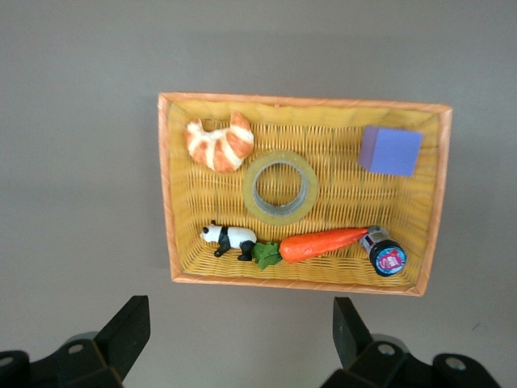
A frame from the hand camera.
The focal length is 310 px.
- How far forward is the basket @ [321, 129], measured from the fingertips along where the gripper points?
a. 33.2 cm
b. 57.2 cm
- a. 33.2 cm
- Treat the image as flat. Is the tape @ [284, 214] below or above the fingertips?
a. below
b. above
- b. above
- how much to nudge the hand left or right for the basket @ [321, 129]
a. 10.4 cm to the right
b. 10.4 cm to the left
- a. 10.4 cm to the right
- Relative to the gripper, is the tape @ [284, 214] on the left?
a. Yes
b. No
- b. No
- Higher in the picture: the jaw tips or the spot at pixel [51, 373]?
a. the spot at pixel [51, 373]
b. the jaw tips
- b. the jaw tips
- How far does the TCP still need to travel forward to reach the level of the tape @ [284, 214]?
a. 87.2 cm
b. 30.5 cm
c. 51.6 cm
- b. 30.5 cm
